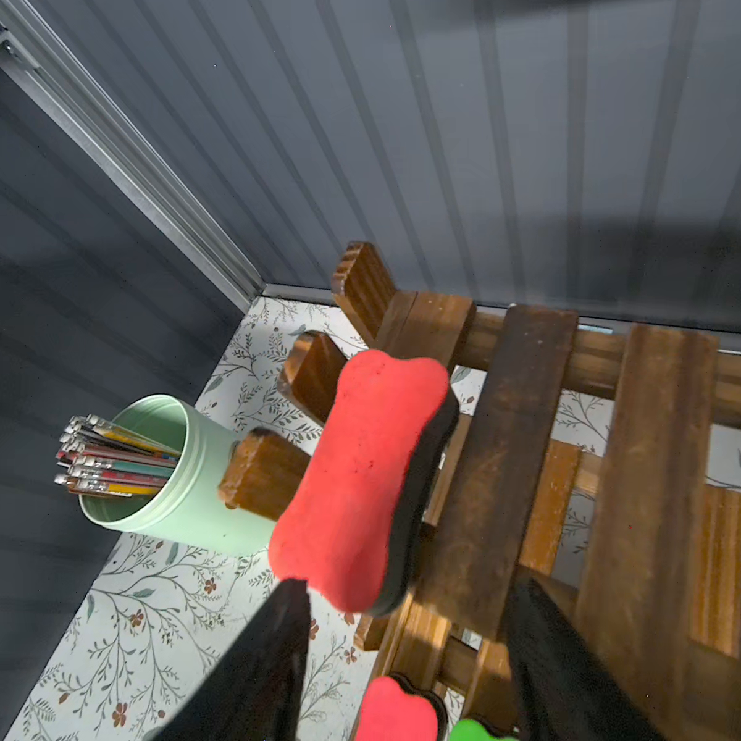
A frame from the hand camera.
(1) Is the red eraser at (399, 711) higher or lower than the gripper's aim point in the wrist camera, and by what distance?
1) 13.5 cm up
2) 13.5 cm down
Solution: 2) 13.5 cm down
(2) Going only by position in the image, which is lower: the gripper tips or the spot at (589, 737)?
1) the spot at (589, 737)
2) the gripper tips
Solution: 1) the spot at (589, 737)
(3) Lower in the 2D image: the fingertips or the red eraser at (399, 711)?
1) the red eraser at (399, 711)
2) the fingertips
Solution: 1) the red eraser at (399, 711)
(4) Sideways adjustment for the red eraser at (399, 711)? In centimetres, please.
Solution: 0.6 cm to the left
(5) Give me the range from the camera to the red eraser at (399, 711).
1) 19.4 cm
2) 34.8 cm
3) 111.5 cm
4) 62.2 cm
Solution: 1) 19.4 cm
